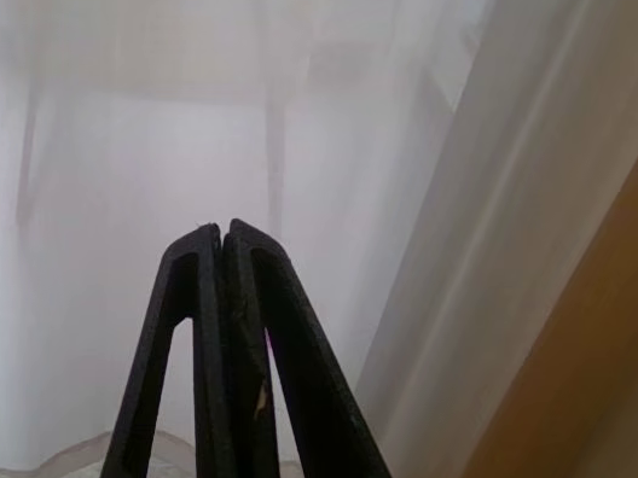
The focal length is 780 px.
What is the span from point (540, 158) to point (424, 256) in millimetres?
174

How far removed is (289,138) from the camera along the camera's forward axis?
733mm

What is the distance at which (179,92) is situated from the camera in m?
0.666

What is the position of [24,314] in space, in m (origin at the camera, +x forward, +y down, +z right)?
(0.770, 0.079, -0.307)

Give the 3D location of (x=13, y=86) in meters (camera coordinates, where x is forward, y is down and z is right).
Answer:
(0.607, -0.126, -0.249)

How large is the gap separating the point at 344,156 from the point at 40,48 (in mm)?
300

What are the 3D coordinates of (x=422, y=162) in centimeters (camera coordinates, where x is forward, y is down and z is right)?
(74.6, -6.8, 8.9)

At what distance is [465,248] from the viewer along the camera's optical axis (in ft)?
2.411

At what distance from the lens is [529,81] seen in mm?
643

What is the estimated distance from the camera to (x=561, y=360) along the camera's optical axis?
0.747 m

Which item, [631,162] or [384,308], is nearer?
[631,162]

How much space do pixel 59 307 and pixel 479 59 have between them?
1.524ft

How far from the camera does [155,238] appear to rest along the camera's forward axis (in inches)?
30.12

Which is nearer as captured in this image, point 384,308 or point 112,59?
point 112,59

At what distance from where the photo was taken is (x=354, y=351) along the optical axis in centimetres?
92.4

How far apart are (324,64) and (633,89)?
0.776 ft

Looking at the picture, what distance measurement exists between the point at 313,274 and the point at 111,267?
0.714 ft

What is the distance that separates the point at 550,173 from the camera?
641 mm

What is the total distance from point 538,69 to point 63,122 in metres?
0.377

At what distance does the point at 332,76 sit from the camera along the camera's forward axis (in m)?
0.695
